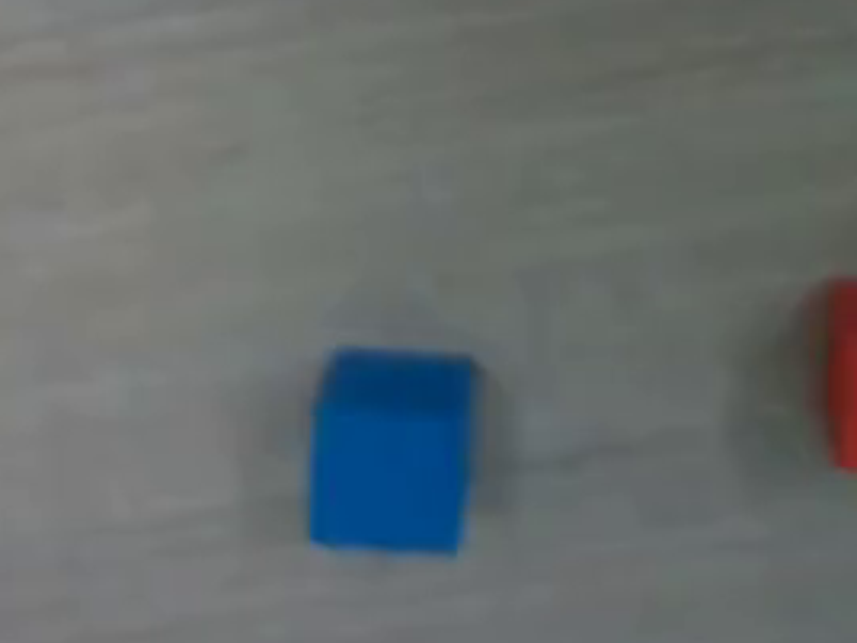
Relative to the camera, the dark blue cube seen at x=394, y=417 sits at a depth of 32.0 cm.
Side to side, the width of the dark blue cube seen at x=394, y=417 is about 2.6 cm.
